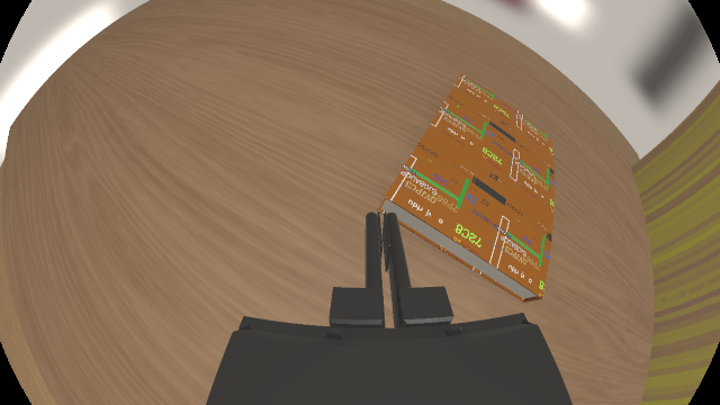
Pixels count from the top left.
The distance from the camera to the book at <482, 189> is 15.2 cm.
In terms of distance to the camera, between pixel <493, 188> and pixel <561, 195> the larger belongs to pixel <561, 195>.
Weighing pixel <218, 159> against pixel <234, 62> for camera distance, the nearer is pixel <218, 159>.
